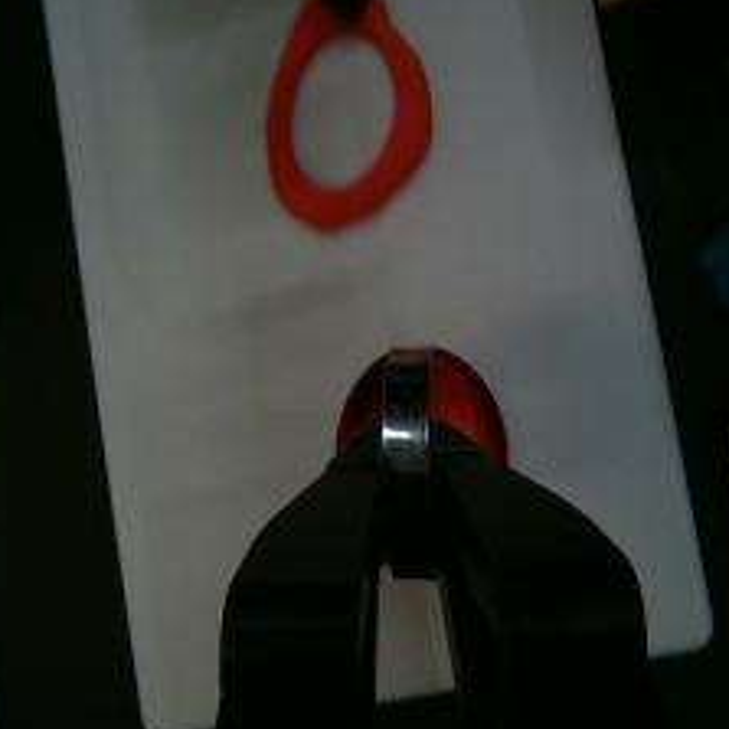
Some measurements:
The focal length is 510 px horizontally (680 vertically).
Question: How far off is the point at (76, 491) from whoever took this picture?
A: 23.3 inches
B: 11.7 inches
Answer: B: 11.7 inches

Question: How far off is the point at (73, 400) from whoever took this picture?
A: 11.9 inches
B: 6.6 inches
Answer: A: 11.9 inches

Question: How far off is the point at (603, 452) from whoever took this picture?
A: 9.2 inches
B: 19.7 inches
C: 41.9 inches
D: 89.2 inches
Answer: A: 9.2 inches

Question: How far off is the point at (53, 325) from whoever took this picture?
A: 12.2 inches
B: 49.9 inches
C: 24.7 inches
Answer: A: 12.2 inches

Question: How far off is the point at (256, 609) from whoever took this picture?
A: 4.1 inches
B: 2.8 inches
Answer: B: 2.8 inches

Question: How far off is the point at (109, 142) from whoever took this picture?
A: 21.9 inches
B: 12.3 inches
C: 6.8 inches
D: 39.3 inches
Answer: B: 12.3 inches

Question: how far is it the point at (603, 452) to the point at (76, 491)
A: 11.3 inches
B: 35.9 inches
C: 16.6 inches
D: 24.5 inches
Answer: A: 11.3 inches

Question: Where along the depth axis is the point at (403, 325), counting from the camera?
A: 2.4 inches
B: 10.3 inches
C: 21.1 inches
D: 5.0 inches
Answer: B: 10.3 inches

